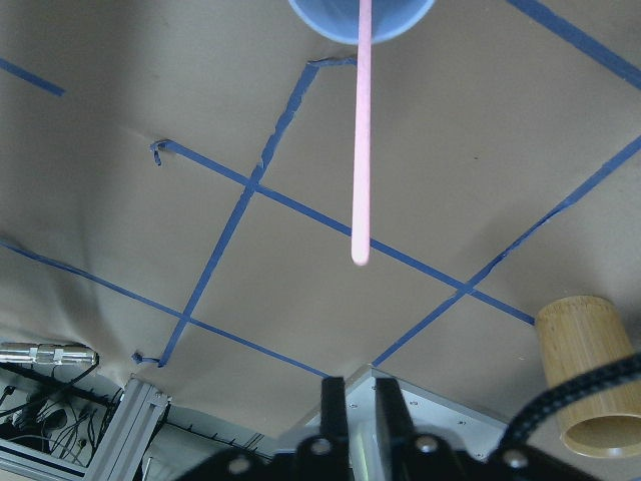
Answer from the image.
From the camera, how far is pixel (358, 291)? 51.0 cm
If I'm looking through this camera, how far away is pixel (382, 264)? 47.8 cm
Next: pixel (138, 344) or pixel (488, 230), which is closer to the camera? Pixel (488, 230)
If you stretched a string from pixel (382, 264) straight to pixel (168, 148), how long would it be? 23.5 cm
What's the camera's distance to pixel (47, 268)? 56.2 cm
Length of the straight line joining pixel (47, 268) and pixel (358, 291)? 37.8 cm
